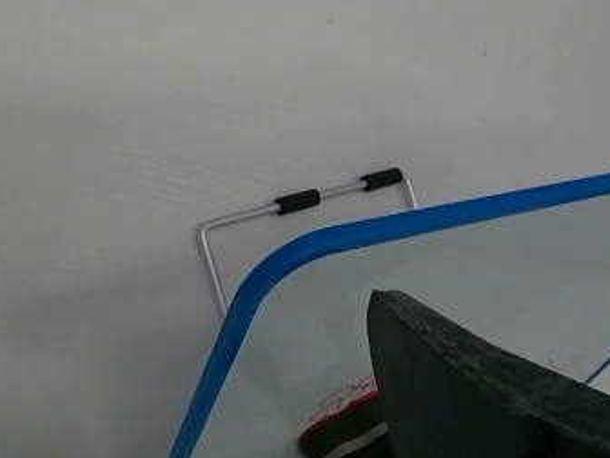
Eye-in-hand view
Prompt: What is the distance between the camera and the point at (269, 120)? No need to be exact.
Response: Depth: 40 cm.

Prompt: Find the distance between the point at (358, 108) and the camera. No need to be exact.
Response: Depth: 44 cm.

Prompt: Compared with the point at (131, 368), is the point at (284, 226) farther from the camera? Return a boolean.
Response: True

